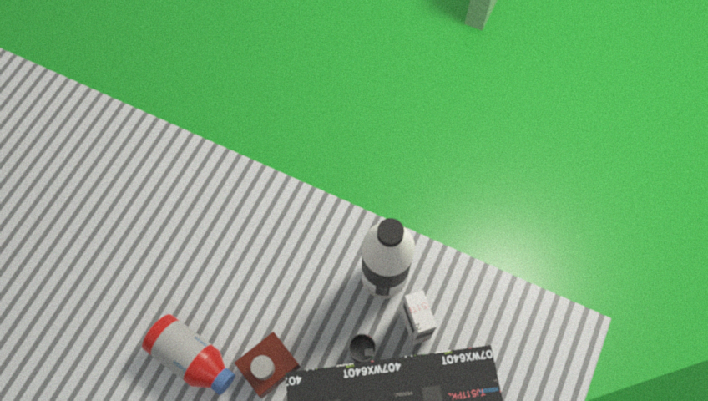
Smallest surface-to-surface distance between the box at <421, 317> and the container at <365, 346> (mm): 47 mm
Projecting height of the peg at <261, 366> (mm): 19 mm
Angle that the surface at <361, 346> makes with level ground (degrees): 0 deg
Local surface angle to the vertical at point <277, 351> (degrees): 90 deg
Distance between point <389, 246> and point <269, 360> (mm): 210 mm
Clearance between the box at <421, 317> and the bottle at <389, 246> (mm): 21 mm
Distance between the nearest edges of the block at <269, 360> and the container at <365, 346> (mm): 64 mm
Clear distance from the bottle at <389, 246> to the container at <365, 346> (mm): 57 mm
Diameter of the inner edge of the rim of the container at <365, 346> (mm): 32 mm
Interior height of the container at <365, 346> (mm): 25 mm
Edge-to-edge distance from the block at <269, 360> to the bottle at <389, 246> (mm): 129 mm
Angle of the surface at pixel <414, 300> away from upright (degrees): 90 deg
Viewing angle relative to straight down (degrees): 23 deg
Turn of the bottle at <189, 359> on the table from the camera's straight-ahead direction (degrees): 55 deg
